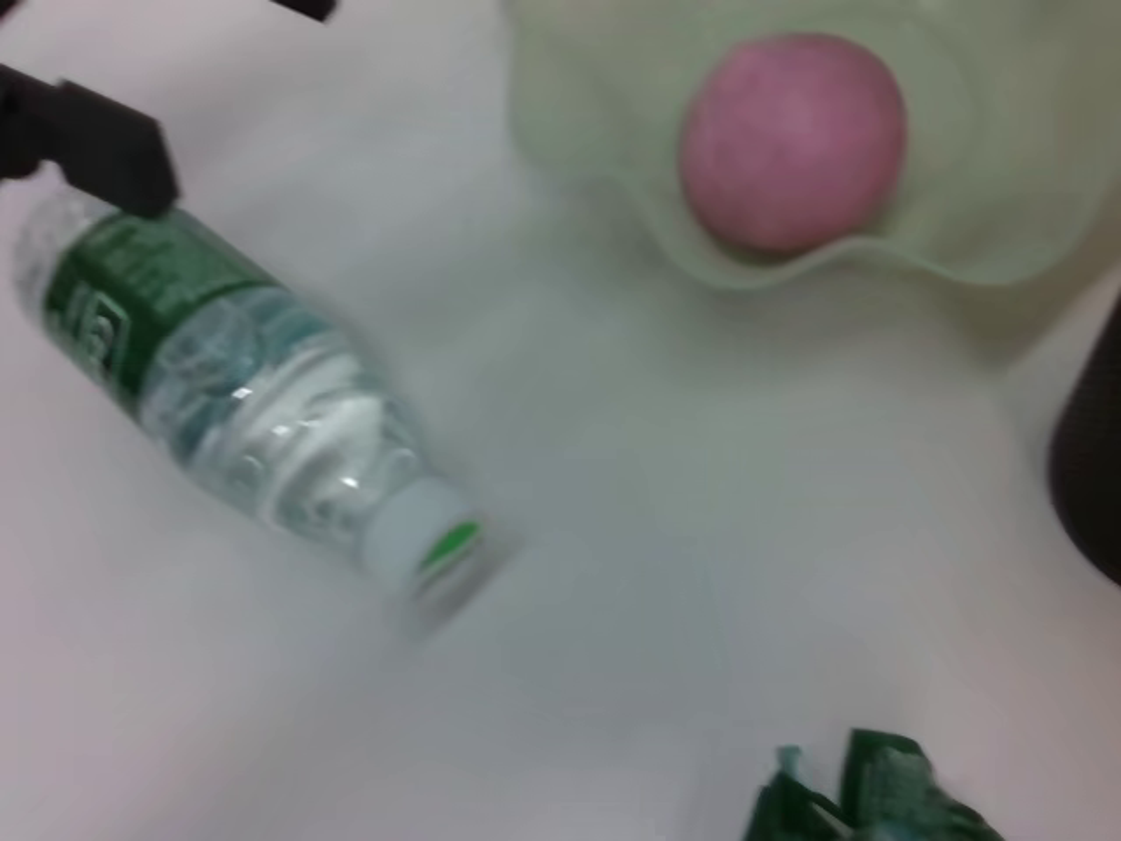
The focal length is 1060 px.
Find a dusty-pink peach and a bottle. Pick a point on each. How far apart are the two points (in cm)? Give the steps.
Dusty-pink peach: at (792, 137), depth ≈ 28.8 cm
Bottle: at (230, 375), depth ≈ 28.6 cm
Offset in the image plane ≈ 16.4 cm
Depth offset = 28.8 - 28.6 = 0.2 cm
Distance = √(offset in the image plane² + depth offset²) = √(16.4² + 0.2²) = 16.4 cm
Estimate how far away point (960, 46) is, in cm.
35.7
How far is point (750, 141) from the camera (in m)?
0.29
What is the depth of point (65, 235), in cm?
31.6
